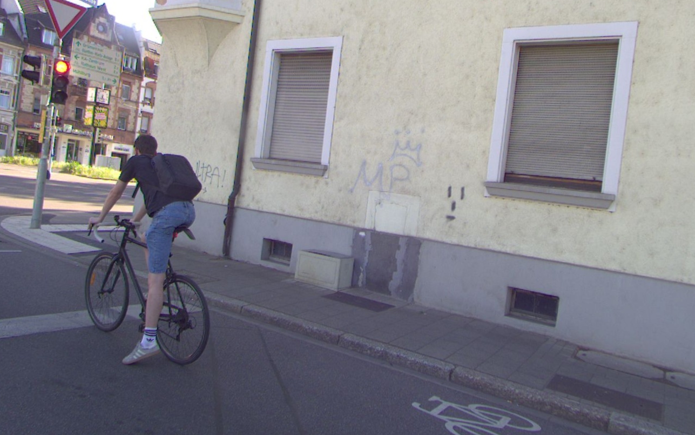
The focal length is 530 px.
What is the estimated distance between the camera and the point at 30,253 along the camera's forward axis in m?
8.18

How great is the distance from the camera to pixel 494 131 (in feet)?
22.1

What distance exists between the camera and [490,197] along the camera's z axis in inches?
267

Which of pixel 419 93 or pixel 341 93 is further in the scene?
pixel 341 93

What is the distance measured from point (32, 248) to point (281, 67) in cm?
486

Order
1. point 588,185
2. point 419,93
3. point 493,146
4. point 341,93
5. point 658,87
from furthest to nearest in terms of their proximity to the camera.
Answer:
point 341,93, point 419,93, point 493,146, point 588,185, point 658,87

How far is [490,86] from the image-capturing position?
6.80 m

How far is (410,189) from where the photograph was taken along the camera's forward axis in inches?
291

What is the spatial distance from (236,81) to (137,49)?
217ft

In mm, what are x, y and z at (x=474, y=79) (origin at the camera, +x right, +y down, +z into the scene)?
(1673, -1753, 6918)

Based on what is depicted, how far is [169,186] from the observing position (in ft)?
13.7

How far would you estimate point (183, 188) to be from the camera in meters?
4.20

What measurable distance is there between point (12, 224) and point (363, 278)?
750cm

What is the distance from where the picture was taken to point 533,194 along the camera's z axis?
20.9 feet

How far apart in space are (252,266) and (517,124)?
4581 mm

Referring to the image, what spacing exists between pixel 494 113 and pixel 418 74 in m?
1.23

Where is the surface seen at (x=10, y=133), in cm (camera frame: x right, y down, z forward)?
(-3423, -827, 5468)

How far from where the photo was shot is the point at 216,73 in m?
9.43

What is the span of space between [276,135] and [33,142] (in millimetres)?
69384

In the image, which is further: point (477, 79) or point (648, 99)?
point (477, 79)

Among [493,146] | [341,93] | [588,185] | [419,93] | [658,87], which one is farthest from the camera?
[341,93]

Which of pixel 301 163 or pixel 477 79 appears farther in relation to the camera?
pixel 301 163

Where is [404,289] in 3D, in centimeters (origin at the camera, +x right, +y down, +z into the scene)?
(79, 95, 731)
